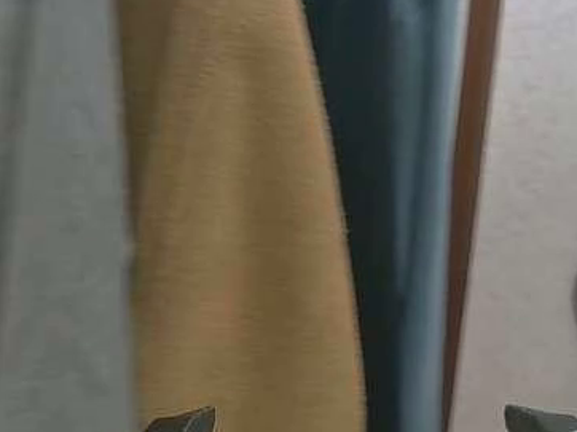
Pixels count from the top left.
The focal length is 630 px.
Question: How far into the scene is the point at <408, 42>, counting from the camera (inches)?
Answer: about 21.7 inches

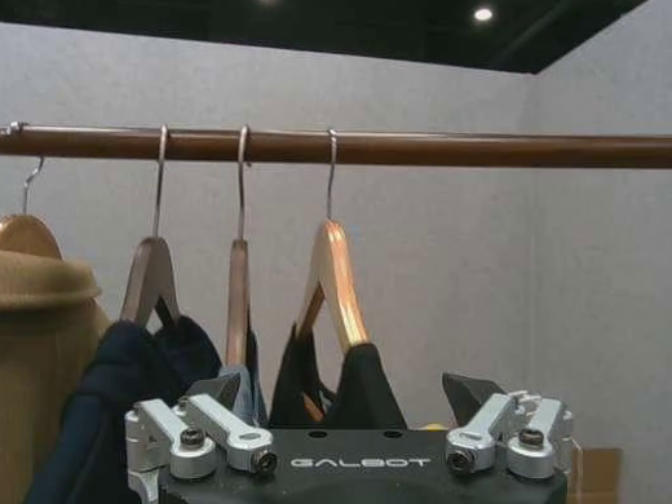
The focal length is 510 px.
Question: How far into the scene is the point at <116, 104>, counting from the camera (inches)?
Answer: about 37.1 inches

